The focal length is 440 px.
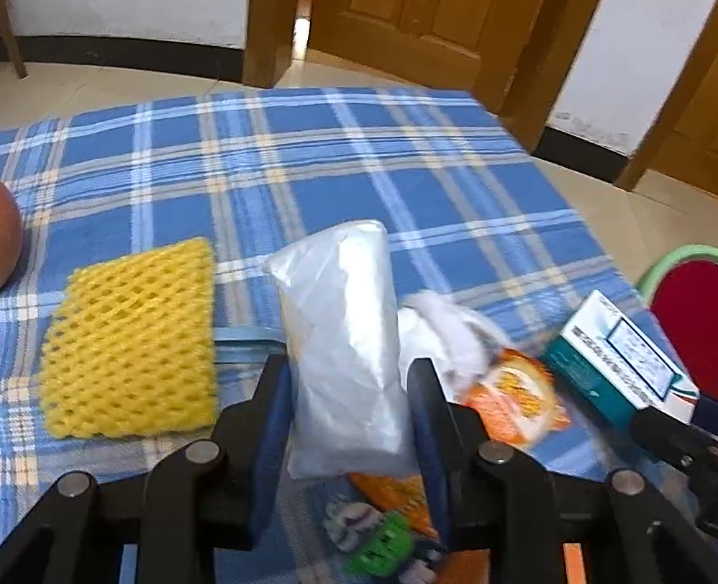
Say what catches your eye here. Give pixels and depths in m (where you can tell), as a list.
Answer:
- blue plaid table (288, 154): 0.281 m
- yellow foam net (130, 341)
- silvery white plastic bag (342, 348): 0.108 m

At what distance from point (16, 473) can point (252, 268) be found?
6.13 inches

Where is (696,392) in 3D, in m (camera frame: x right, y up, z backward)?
(0.182, -0.058, -0.184)

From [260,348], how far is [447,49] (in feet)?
4.835

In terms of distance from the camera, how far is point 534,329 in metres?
0.233

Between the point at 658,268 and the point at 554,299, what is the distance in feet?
0.502

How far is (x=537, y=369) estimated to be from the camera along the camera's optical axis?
0.195 m

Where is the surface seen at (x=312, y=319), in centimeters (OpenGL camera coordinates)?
(-1.2, -0.7, -11.2)

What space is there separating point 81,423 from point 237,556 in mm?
79

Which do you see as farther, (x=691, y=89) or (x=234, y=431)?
(x=691, y=89)

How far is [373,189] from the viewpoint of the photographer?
0.276 meters

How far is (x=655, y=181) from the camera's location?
1.460m

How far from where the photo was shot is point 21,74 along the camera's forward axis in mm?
1173

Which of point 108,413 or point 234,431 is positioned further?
point 108,413

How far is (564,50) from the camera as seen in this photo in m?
1.031

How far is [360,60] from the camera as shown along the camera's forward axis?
1481 mm

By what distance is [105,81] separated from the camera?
1.227 m
